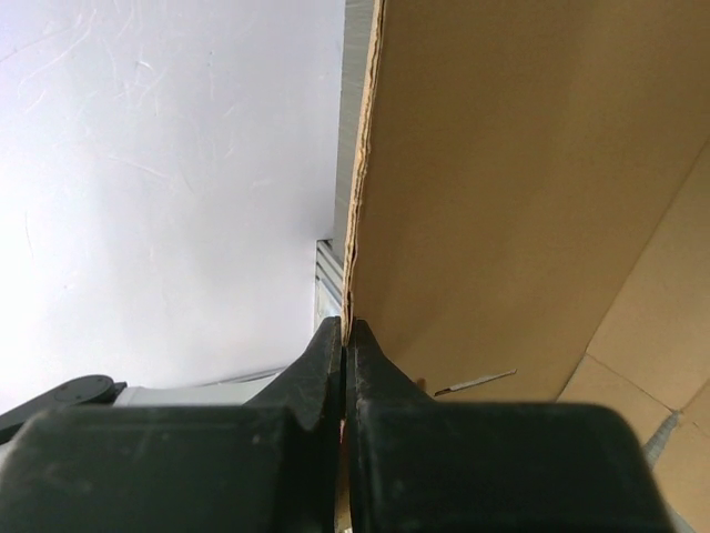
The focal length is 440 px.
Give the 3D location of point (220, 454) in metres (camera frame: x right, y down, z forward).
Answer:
(-0.009, 0.013, 0.032)

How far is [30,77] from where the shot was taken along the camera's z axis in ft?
1.719

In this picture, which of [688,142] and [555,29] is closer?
[555,29]

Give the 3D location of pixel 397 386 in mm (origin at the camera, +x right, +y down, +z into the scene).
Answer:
(10, 23, 86)

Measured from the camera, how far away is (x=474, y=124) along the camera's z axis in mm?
158

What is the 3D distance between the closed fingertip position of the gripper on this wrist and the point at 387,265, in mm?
32

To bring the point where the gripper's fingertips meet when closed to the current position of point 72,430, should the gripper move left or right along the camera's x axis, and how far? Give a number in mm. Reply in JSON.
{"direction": "left", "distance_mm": 19}

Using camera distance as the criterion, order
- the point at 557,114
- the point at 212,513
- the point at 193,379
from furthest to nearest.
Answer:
the point at 193,379 → the point at 557,114 → the point at 212,513

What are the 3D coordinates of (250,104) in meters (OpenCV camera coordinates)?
(-0.145, -0.244, 0.636)

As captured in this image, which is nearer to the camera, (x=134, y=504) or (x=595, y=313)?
(x=134, y=504)

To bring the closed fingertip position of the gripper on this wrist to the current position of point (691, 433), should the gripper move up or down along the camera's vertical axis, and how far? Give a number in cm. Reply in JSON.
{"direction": "down", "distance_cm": 7.6}

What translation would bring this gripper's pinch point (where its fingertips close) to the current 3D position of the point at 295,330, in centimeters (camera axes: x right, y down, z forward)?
(-10.6, 10.1, 73.6)

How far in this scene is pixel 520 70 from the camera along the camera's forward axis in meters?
0.156

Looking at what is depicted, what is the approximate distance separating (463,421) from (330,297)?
75.0cm

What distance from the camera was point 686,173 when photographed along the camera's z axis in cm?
23.8

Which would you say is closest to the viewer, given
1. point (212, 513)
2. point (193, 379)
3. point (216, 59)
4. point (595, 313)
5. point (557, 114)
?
point (212, 513)

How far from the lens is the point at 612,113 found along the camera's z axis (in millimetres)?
191

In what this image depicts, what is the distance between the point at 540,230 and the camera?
21.0 centimetres

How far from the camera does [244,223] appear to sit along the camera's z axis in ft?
2.393

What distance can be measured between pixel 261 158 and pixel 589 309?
0.541m

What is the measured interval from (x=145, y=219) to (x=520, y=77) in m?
0.626

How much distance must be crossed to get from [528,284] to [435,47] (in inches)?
5.49

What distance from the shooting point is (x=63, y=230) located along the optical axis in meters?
0.623

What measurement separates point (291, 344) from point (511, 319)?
0.707 m

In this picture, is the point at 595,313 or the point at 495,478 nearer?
the point at 495,478

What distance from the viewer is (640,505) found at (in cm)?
2.9

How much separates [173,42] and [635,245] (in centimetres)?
57.6
